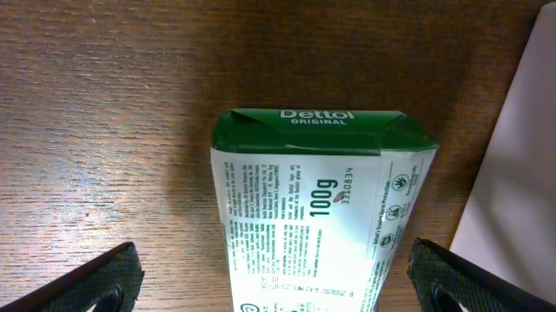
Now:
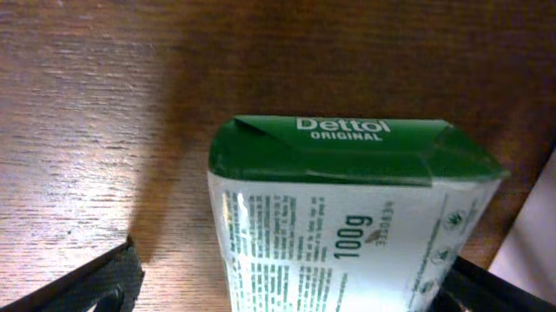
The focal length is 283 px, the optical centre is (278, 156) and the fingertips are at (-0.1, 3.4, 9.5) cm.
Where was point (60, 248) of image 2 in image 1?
[78, 229]
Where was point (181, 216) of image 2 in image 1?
[185, 198]
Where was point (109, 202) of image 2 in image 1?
[124, 186]
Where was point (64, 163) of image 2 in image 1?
[87, 152]
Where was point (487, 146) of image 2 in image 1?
[438, 132]
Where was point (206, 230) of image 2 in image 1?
[206, 210]
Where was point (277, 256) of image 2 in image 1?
[265, 216]
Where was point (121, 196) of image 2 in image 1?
[134, 180]
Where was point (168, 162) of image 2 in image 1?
[174, 150]
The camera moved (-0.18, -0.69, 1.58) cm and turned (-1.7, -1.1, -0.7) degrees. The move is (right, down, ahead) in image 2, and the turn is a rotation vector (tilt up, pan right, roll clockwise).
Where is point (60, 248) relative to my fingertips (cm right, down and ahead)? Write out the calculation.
Same point in image 1: (78, 229)
Lens distortion: small
Corrected for the turn = (78, 229) rotated by (1.7, 1.1, 0.7) degrees = (87, 217)
Parallax in y = 217 − 248 = -31 px
Pixels from centre = 217 − 156 = 61 px
Depth = (focal length × move down − pixels from centre × move ahead) ÷ parallax = (283 × (-0.69) − 61 × 1.58) ÷ (-31) = (-195.27 − 96.38) ÷ (-31) = -291.65 ÷ (-31) = 9.4 cm
Right of the camera ≈ -7.4 cm
Down from the camera ≈ 3.1 cm
From the fingertips = (right, down, depth) − fingertips = (-7.4, 3.1, 9.4) − (-0.1, 3.4, 9.5) = (-7.3, -0.3, -0.1) cm
Between the fingers? no
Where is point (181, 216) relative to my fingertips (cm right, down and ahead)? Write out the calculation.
Same point in image 1: (185, 198)
Lens distortion: small
Corrected for the turn = (185, 198) rotated by (1.7, 1.1, 0.7) degrees = (191, 188)
Parallax in y = 188 − 216 = -28 px
Pixels from centre = 188 − 156 = 32 px
Depth = (focal length × move down − pixels from centre × move ahead) ÷ parallax = (283 × (-0.69) − 32 × 1.58) ÷ (-28) = (-195.27 − 50.56) ÷ (-28) = -245.83 ÷ (-28) = 8.8 cm
Right of the camera = (x − centre x) × depth ÷ focal length = (181 − 278) × 8.8 ÷ 283 = -3.0 cm
Down from the camera = (y − centre y) × depth ÷ focal length = (216 − 156) × 8.8 ÷ 283 = 1.9 cm
From the fingertips = (right, down, depth) − fingertips = (-3.0, 1.9, 8.8) − (-0.1, 3.4, 9.5) = (-2.9, -1.5, -0.7) cm
Between the fingers? maybe
